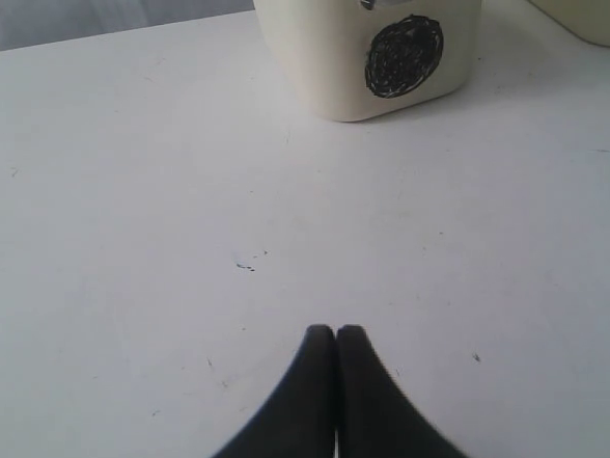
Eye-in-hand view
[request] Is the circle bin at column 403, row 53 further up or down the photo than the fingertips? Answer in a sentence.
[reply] In the photo, the circle bin at column 403, row 53 appears further up.
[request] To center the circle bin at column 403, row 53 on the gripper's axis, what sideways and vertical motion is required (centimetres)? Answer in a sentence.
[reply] Slide 5 centimeters right and 6 centimeters up.
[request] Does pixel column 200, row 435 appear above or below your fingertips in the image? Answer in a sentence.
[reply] In the image, pixel column 200, row 435 is below the fingertips.
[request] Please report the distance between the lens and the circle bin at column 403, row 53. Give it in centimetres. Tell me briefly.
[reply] Around 38 centimeters.
